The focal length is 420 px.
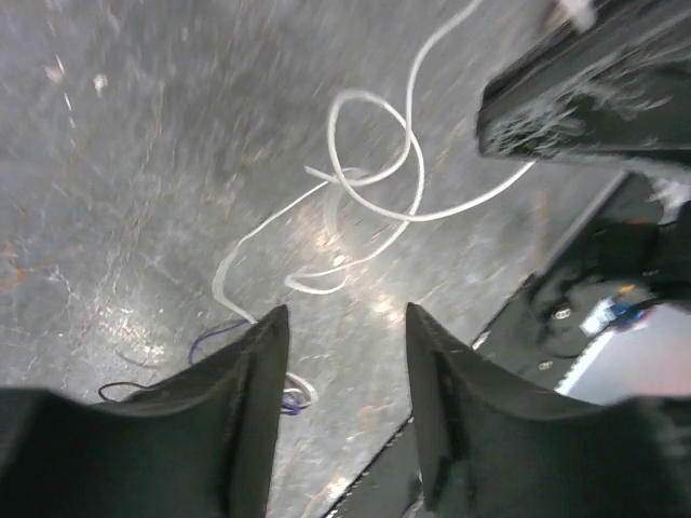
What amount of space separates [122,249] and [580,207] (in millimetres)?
414

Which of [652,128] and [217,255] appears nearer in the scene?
[652,128]

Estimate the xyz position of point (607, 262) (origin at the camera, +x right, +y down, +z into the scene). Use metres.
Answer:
(0.243, 0.003, 0.400)

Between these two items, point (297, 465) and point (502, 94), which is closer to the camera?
point (502, 94)

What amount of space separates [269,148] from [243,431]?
0.853 ft

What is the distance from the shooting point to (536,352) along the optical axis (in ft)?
1.38

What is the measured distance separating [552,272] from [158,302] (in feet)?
1.17

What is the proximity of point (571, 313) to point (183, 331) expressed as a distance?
0.36 metres

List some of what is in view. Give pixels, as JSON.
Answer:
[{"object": "white cable", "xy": [417, 162]}]

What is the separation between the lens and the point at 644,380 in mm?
480

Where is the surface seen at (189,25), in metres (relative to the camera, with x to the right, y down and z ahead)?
(-0.111, -0.160, 0.286)

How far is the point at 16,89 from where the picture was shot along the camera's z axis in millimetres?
257

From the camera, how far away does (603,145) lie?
9.1cm

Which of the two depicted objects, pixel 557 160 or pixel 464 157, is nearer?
pixel 557 160

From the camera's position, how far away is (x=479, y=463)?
6.4 cm

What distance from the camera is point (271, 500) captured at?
0.34 metres

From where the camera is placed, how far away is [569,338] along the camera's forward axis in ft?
1.41

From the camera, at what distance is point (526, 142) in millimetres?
94
